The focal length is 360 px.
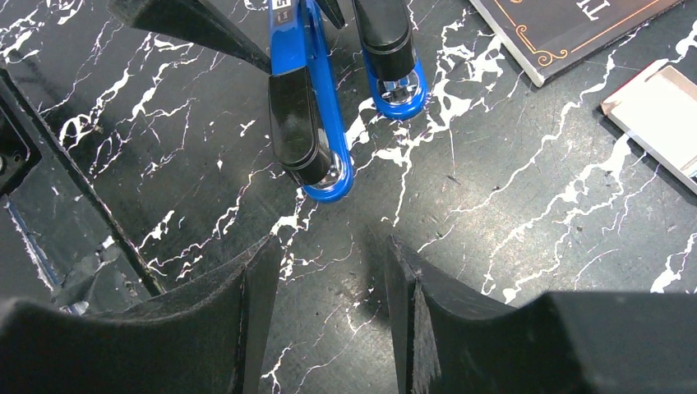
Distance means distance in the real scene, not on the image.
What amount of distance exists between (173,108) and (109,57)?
92 millimetres

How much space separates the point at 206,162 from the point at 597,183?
0.265 m

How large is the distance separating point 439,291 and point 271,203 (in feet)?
0.621

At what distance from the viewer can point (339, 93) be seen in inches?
10.07

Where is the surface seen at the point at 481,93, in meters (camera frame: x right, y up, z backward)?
(0.086, 0.070, -0.231)

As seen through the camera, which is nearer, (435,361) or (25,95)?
(435,361)

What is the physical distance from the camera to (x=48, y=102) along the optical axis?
32.6 centimetres

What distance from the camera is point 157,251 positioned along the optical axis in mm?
274

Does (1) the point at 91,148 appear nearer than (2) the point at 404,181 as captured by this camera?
No

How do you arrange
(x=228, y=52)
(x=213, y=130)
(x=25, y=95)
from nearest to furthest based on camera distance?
(x=228, y=52), (x=213, y=130), (x=25, y=95)

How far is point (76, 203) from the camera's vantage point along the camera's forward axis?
0.305 metres

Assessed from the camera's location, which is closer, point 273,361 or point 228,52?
point 228,52

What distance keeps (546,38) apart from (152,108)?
0.297 metres

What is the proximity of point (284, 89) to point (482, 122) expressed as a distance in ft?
0.413

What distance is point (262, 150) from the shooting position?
264 mm

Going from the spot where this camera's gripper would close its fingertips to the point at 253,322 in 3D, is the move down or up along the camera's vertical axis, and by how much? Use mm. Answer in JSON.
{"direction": "down", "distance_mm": 18}

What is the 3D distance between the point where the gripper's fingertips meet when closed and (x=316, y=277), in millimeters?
98

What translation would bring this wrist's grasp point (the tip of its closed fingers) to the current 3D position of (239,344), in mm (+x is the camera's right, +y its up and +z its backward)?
(-21, -20, 57)

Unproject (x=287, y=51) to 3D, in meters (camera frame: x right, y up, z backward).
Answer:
(-0.038, 0.092, -0.217)

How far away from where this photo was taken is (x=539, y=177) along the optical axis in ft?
0.706

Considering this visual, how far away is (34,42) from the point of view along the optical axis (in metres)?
0.342

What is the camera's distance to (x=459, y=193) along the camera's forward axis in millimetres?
225

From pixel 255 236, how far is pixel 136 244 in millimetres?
104

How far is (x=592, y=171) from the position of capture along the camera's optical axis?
209 millimetres

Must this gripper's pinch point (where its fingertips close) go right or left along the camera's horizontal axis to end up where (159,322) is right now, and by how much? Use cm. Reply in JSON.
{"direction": "left", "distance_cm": 2.2}

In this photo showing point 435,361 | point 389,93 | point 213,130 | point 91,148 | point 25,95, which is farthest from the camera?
point 25,95

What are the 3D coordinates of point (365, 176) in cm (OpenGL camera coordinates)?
(1.1, 1.7, -24.2)
